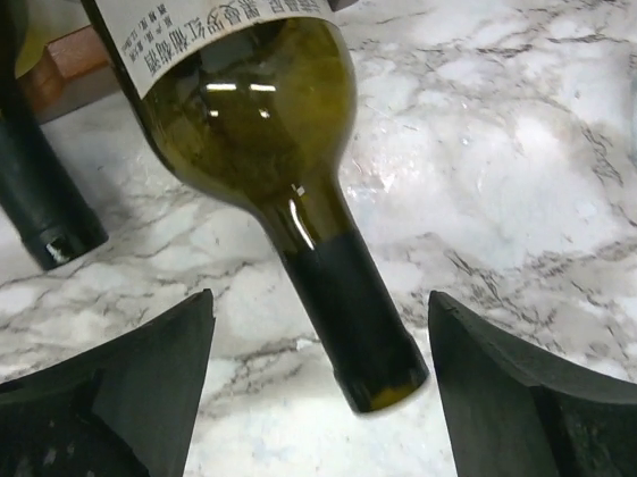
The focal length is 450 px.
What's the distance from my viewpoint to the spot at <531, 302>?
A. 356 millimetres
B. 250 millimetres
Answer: B
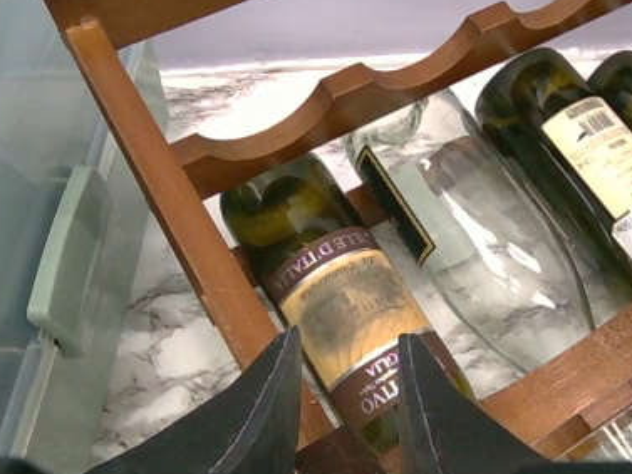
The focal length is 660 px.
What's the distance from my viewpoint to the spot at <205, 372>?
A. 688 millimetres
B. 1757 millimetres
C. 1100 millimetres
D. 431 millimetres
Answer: D
